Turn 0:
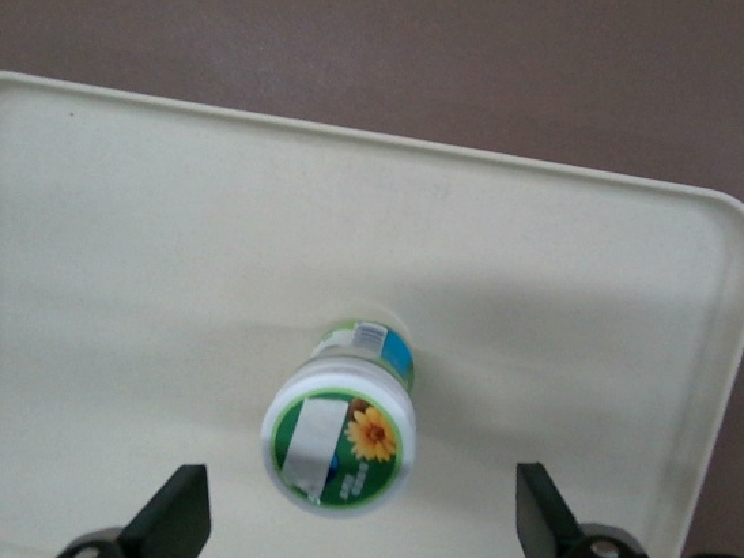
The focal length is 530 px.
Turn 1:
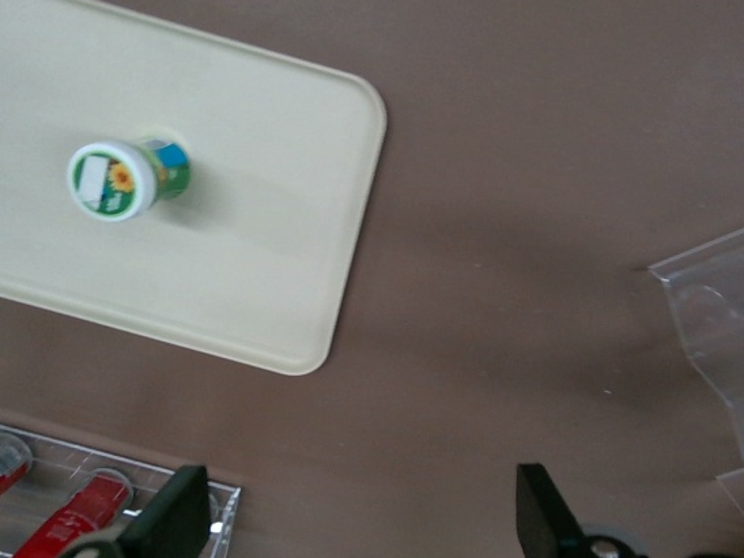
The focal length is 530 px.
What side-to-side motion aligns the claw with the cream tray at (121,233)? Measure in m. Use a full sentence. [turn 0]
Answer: The side-to-side move that centers the gripper on the cream tray at (121,233) is 0.126 metres left.
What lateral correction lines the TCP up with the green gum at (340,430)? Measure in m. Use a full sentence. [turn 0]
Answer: The lateral shift required before the jaws line up with the green gum at (340,430) is 0.010 metres left.
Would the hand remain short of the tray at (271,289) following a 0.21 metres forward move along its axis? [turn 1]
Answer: Yes
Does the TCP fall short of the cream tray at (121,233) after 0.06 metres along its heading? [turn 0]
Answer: Yes
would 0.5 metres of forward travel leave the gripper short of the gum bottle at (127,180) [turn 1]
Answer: No
